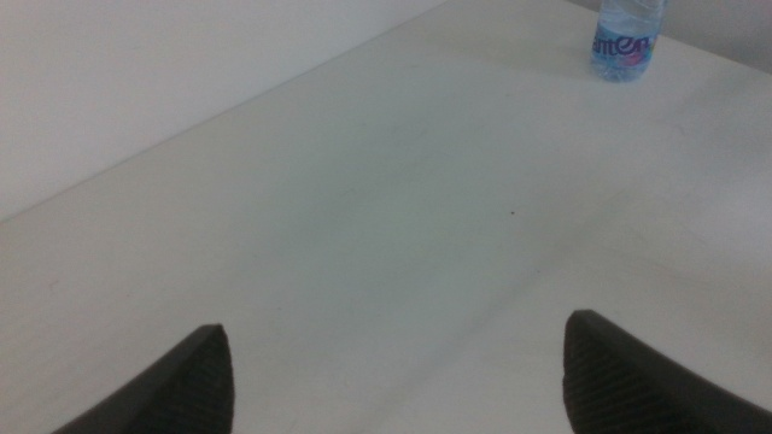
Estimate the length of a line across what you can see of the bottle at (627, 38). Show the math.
Actual span: about 6.1 cm
Endpoints: (595, 31), (654, 44)
Span in the image = sqrt((654 - 595)^2 + (44 - 31)^2) = 60 px
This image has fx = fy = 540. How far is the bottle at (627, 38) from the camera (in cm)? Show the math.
Depth = focal length * actual span / span in the image = 540 * 6.1 / 60 = 54.9 cm
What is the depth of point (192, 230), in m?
0.507
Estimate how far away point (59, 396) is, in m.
0.404
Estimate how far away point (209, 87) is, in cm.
59.9
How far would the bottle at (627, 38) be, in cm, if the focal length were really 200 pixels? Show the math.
Depth = focal length * actual span / span in the image = 200 * 6.1 / 60 = 20.3 cm
